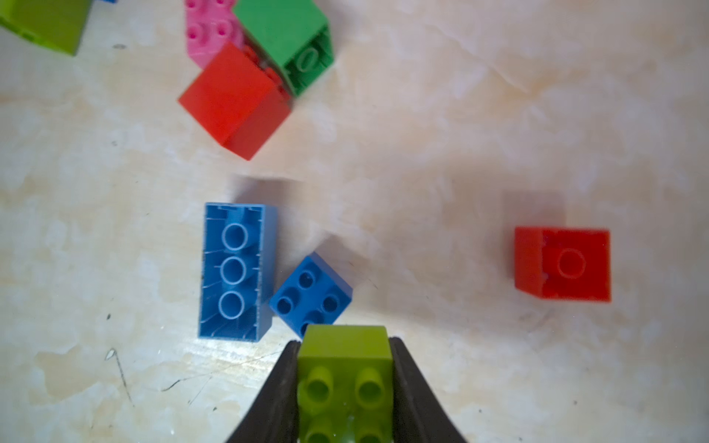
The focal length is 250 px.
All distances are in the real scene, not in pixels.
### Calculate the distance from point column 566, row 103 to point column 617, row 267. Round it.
9 centimeters

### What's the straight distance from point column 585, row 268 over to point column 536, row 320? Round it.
4 centimeters

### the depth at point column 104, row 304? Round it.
15 centimeters

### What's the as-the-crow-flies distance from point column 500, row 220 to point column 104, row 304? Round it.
24 centimeters

